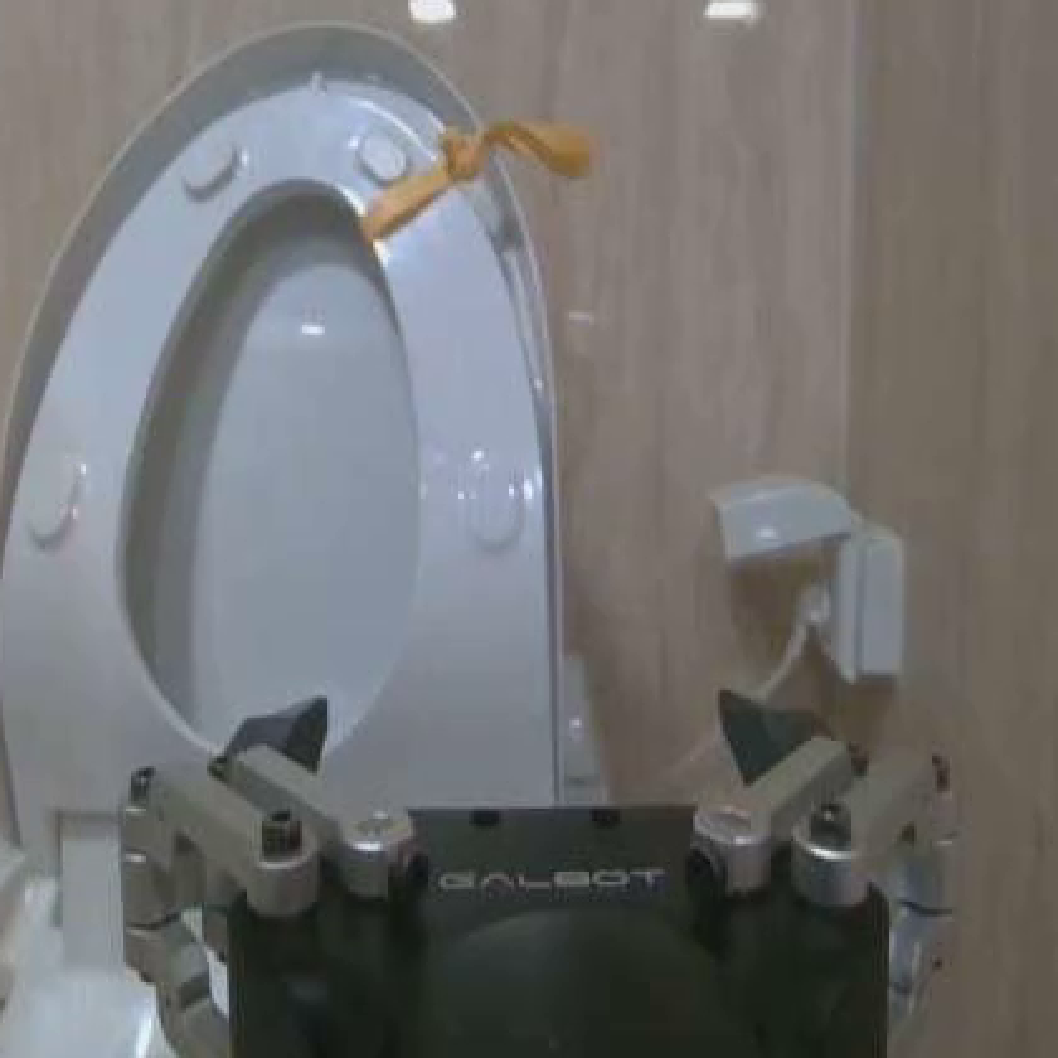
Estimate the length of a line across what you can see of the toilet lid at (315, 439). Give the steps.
Actual size ≈ 37.6 cm
Edge pixels: (7, 450), (551, 432)
Apparent size = √((551 - 7)² + (450 - 432)²) = 544 px
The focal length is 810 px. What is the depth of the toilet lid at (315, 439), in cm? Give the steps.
Distance = focal length × actual size / apparent size = 810 × 37.6 / 544 = 56.0 cm
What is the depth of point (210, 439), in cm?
58.7
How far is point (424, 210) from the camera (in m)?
0.554
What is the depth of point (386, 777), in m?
0.470
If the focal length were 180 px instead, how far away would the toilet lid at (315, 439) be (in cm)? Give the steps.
Distance = focal length × actual size / apparent size = 180 × 37.6 / 544 = 12.4 cm
